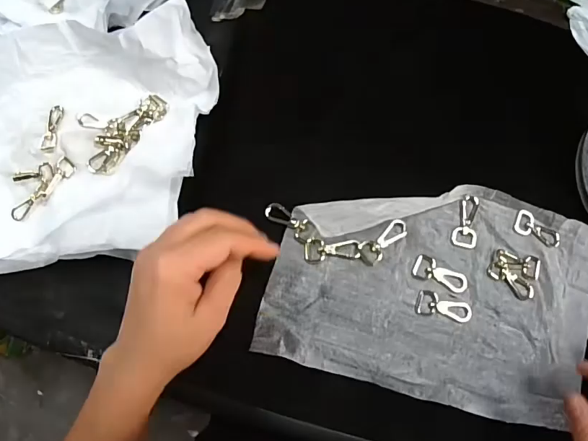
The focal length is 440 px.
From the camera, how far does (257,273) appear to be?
371 millimetres

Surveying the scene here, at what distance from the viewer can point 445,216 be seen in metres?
0.377

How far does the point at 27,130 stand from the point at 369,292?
14.28 inches

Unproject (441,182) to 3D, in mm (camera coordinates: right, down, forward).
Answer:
(165, -45, 481)

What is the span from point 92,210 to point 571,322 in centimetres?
44.0

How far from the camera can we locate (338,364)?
0.343 m

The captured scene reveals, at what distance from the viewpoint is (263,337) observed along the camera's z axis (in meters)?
0.354

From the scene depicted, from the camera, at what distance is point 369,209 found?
1.196 feet

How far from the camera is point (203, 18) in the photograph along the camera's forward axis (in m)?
0.457

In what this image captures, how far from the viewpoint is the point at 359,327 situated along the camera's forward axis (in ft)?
1.158

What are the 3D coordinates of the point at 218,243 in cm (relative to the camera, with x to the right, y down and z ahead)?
(-4.8, 1.5, 28.3)

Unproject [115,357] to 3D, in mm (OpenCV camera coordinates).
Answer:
(-123, 91, 276)

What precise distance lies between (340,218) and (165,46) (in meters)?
0.215

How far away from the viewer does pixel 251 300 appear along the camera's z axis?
0.364 m

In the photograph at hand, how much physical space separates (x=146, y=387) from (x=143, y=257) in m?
0.087

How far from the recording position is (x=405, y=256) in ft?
1.212
